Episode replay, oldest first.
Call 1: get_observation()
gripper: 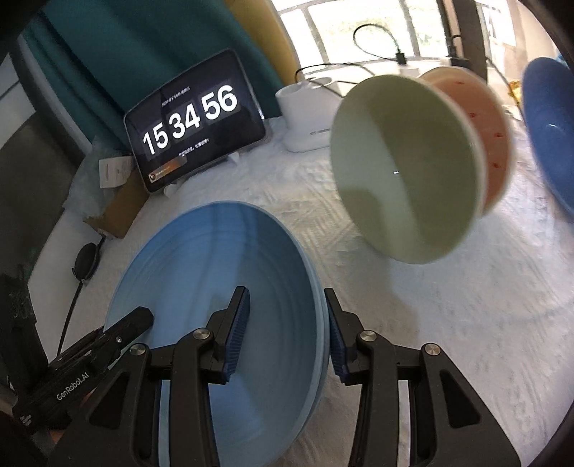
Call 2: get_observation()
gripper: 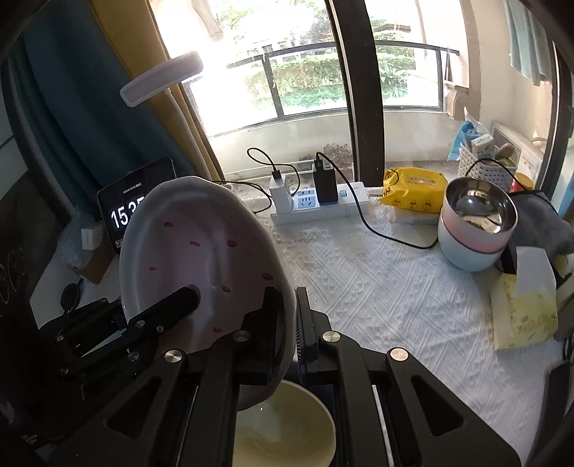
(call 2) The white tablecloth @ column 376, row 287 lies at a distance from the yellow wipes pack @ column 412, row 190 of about 16.8 centimeters.
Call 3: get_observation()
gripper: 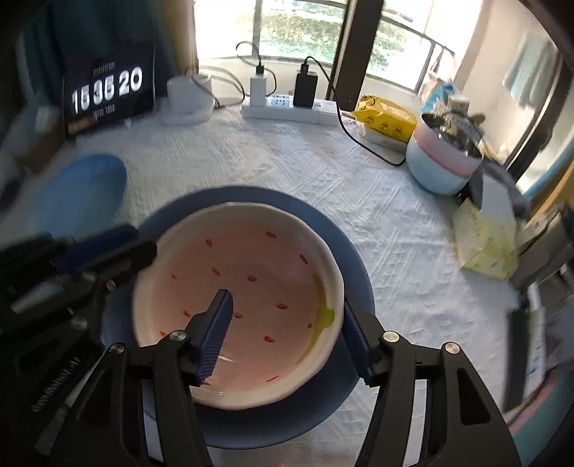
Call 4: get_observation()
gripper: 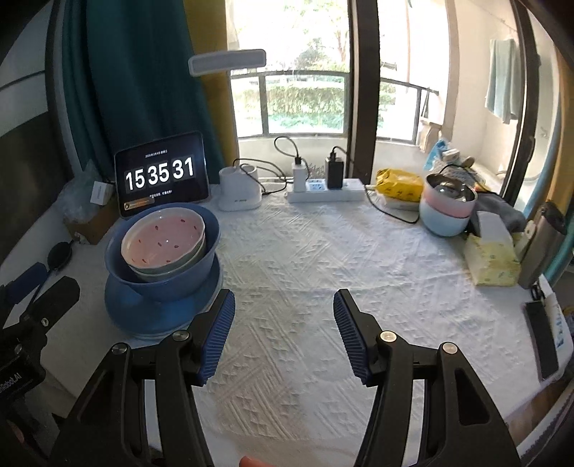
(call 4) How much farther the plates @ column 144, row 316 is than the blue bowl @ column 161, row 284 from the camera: 4.6 centimeters.
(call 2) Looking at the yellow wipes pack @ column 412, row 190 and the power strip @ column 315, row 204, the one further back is the power strip.
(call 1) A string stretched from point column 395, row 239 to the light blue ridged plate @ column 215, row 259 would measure 13.4 centimeters.
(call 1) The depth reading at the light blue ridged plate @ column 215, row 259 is 16.4 centimeters.
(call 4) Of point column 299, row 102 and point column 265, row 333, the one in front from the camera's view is point column 265, row 333.
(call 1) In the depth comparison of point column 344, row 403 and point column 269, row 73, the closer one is point column 344, row 403.
